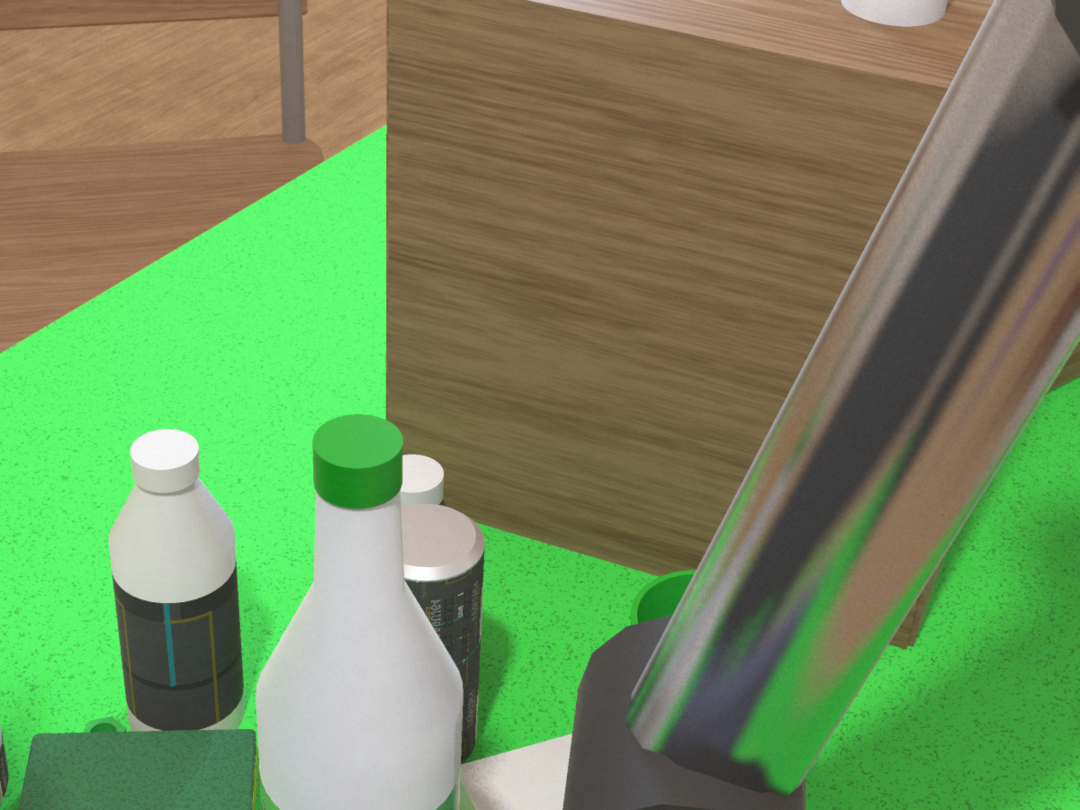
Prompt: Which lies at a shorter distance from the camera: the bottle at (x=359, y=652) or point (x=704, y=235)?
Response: the bottle at (x=359, y=652)

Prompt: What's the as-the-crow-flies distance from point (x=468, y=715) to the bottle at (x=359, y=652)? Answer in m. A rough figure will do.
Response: approximately 0.25 m

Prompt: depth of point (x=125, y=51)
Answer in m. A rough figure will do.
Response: approximately 3.46 m

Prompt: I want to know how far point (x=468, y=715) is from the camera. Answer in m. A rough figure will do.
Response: approximately 0.88 m

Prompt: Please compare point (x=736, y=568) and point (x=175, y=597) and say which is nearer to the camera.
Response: point (x=736, y=568)

